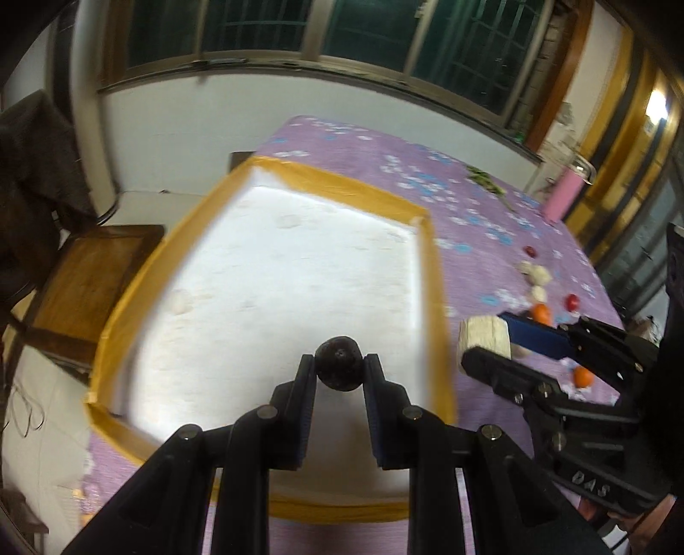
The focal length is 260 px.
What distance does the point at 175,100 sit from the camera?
91.0 cm

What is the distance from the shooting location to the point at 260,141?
3.835 ft

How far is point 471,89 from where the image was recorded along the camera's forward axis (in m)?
0.954

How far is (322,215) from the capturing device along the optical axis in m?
0.295

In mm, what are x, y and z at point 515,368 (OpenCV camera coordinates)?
(88, 37, 105)

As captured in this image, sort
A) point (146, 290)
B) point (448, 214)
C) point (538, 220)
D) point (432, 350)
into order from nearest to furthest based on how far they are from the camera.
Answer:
1. point (146, 290)
2. point (432, 350)
3. point (448, 214)
4. point (538, 220)

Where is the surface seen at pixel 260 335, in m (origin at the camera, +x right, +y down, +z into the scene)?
(-0.058, 0.031, 0.189)

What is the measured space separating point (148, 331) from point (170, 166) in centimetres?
162.5

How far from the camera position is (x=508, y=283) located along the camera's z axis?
1.024ft

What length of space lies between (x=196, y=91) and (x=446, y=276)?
1.454 m

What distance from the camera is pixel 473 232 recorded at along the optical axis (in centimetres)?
37.1

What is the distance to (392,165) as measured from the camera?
448mm

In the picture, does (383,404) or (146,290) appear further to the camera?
(146,290)

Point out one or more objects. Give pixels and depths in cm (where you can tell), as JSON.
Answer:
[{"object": "yellow-rimmed tray", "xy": [431, 273], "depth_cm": 24.3}, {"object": "small dark round fruit", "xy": [337, 362], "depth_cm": 11.6}, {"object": "pale beige chunk", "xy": [482, 337], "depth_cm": 13.4}, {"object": "pink bottle", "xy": [567, 194]}, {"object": "wooden chair", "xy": [94, 278]}]

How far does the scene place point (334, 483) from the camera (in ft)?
0.450

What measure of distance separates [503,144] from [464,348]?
1471 millimetres

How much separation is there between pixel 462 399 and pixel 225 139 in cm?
150.4

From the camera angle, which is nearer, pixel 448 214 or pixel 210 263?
pixel 210 263
